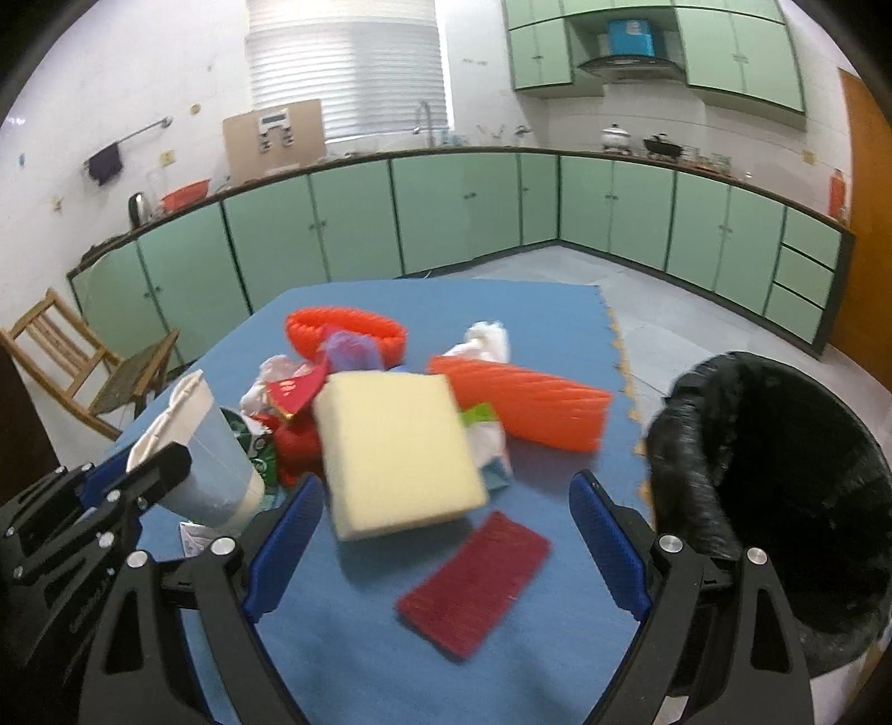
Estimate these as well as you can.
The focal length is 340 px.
The width across the pale yellow sponge block at (401, 467) works out to 8.7 centimeters.
The pale yellow sponge block at (401, 467) appears at a camera distance of 18.5 centimeters.
